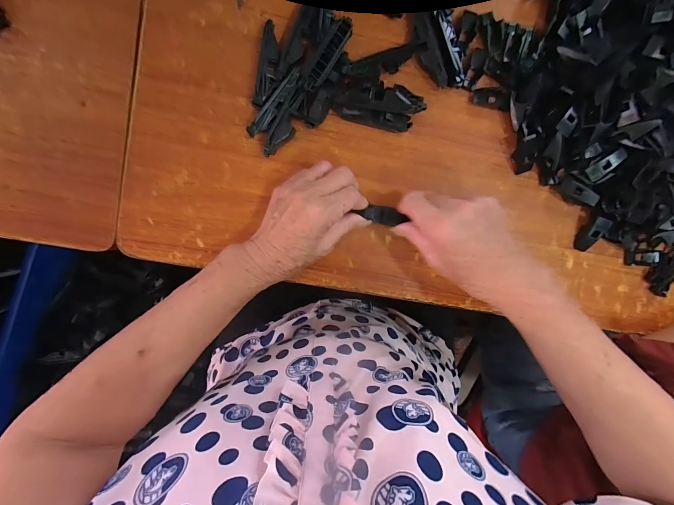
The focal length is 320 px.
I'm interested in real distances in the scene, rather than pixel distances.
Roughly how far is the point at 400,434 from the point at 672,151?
39.5 cm

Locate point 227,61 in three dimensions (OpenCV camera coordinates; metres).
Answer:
(-0.109, -0.191, 0.316)

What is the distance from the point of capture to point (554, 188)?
1.153 ft

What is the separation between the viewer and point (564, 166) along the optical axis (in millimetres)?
342

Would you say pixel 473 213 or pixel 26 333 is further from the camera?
pixel 26 333

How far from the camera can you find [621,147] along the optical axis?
0.336 metres

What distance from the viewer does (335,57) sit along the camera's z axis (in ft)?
1.006

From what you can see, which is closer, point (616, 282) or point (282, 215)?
point (282, 215)

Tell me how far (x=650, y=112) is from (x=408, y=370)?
1.206ft

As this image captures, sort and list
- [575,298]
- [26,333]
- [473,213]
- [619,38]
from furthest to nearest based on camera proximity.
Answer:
[26,333] → [575,298] → [619,38] → [473,213]

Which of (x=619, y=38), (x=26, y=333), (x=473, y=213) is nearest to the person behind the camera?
(x=473, y=213)

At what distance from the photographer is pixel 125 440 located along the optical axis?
10.29 inches

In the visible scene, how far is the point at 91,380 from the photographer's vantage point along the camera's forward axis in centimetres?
24.2

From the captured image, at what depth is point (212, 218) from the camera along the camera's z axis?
0.328 metres

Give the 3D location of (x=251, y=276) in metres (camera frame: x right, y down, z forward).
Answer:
(-0.077, 0.021, 0.286)

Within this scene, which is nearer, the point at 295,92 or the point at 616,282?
the point at 295,92

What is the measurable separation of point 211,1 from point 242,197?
0.191 metres

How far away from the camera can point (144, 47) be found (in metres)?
0.307

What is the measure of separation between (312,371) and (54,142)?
331 mm

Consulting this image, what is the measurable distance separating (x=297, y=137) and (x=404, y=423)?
0.274m

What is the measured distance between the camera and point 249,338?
1.370ft

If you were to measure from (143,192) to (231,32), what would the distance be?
0.182 metres

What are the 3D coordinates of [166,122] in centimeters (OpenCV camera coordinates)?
(-17.0, -13.0, 31.7)
